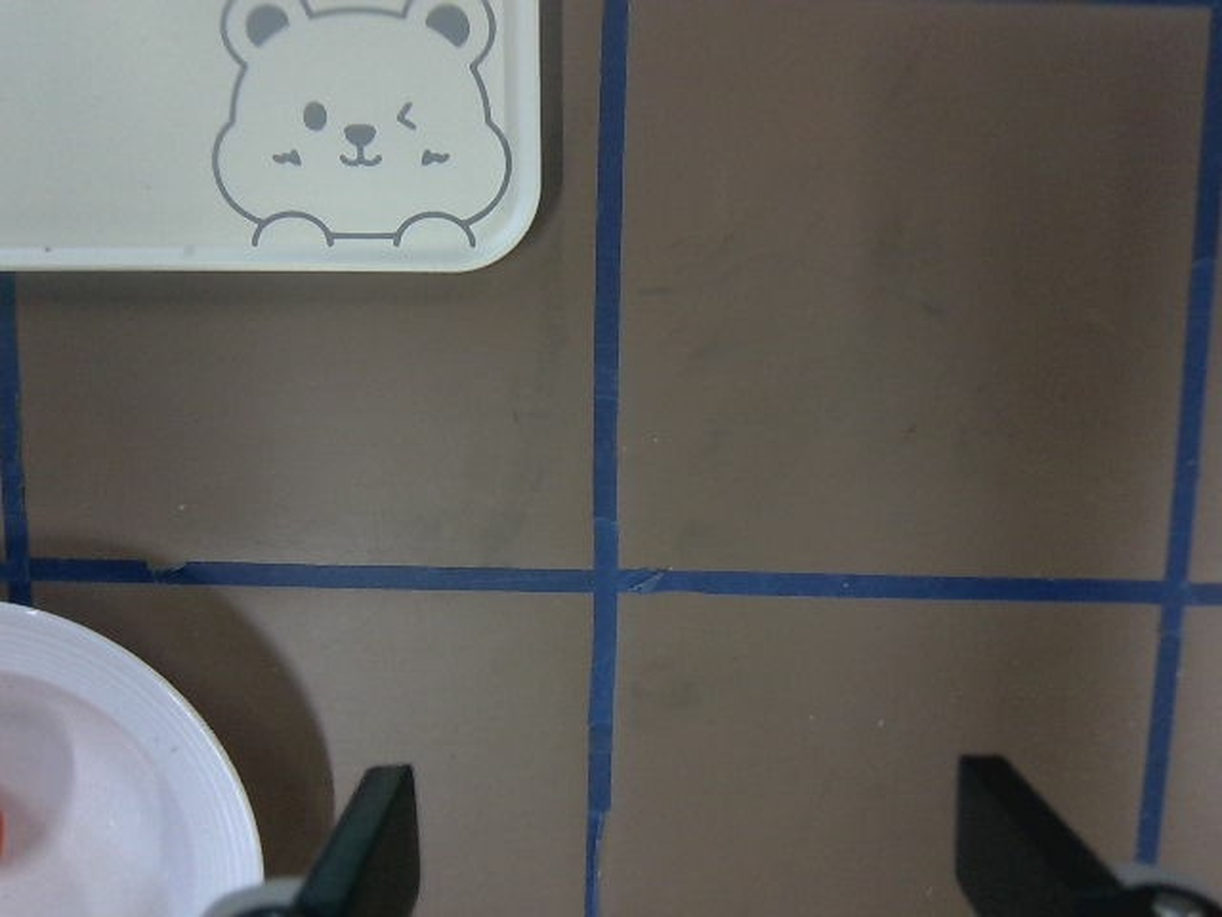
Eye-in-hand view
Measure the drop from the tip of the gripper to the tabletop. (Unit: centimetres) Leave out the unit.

20.9

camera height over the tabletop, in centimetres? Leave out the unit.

36.0

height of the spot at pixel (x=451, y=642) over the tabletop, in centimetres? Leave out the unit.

0.0

